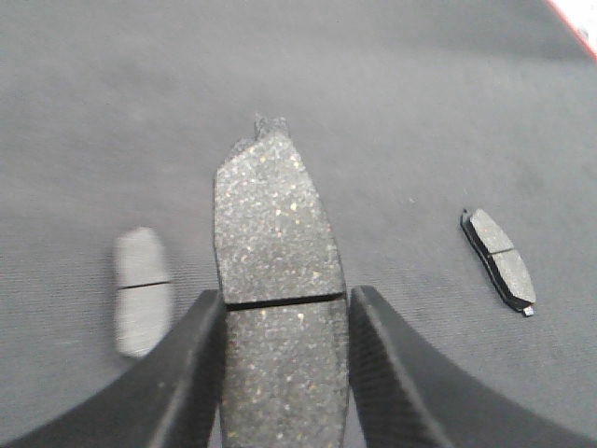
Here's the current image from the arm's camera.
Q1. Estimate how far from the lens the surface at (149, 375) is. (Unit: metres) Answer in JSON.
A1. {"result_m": 0.082}

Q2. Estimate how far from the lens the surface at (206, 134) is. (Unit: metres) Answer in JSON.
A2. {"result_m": 0.447}

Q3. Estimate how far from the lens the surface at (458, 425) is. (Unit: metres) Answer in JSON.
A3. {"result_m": 0.065}

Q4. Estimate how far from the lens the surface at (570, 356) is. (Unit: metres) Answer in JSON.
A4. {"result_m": 0.413}

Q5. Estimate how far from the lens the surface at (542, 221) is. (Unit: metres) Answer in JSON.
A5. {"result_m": 0.505}

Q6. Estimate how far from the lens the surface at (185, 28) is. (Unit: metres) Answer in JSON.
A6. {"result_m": 0.532}

